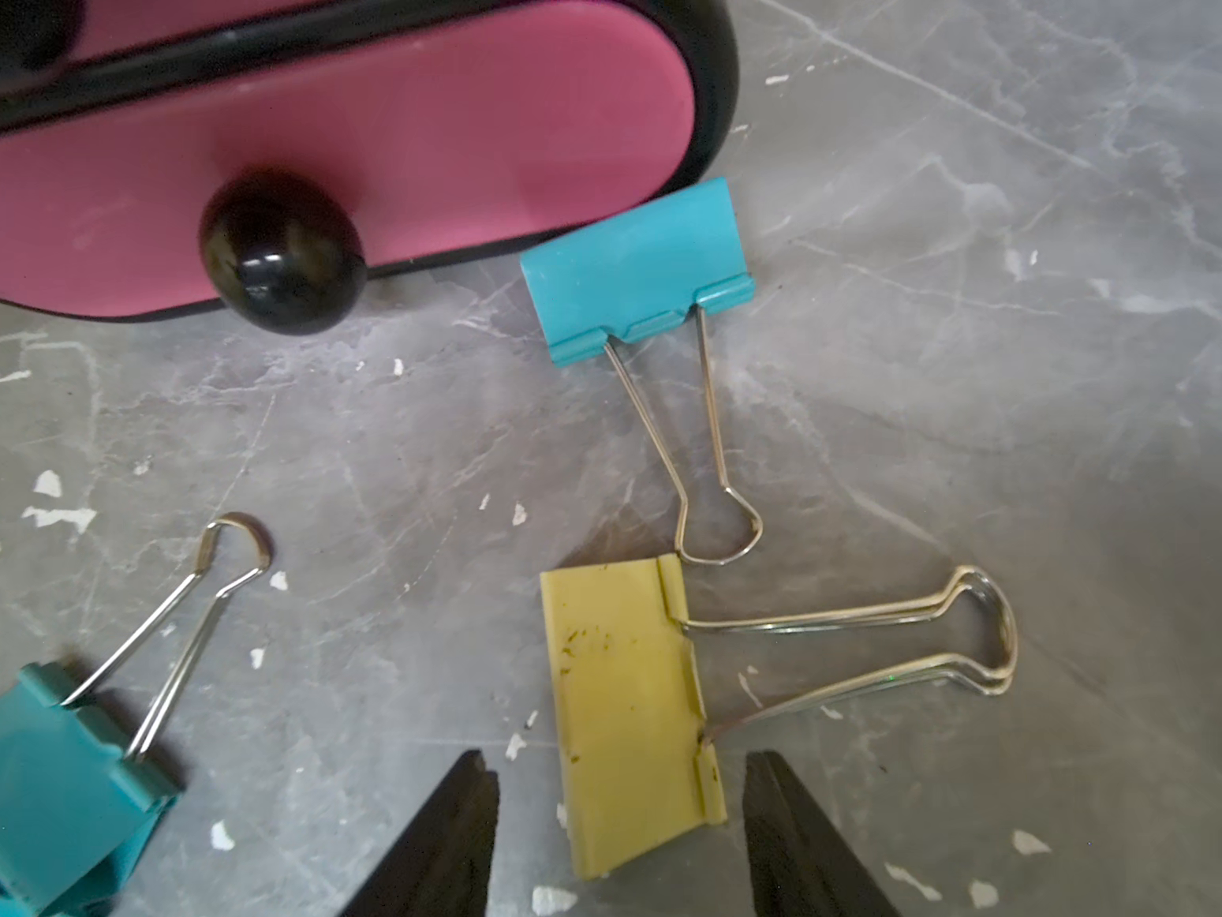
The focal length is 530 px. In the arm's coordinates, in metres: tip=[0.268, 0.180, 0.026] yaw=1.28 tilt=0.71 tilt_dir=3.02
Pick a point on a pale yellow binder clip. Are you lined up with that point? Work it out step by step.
Pale yellow binder clip: pixel (633, 731)
Going straight down, the gripper lands at: (616, 773)
Gap right in the picture ≈ 0.003 m
Gap up in the picture ≈ 0.006 m
Picture right, in the arm's axes = (cos(yaw), sin(yaw)) = (cos(1.28), sin(1.28)) = (0.287, 0.958)
Picture up, in the arm's axes = (-sin(yaw), cos(yaw)) = (-0.958, 0.287)
Move = gap right × picture right + gap up × picture up = 0.003 × (0.287, 0.958) + 0.006 × (-0.958, 0.287) = (-0.005, 0.005) m
Goal = tip + move = (0.268, 0.180) + (-0.005, 0.005) = (0.263, 0.185) m
Distance to move = √((-0.005)² + 0.005²) = 0.007 m
Lined up (within 0.02 m)? 0.007 < 0.02, so yes
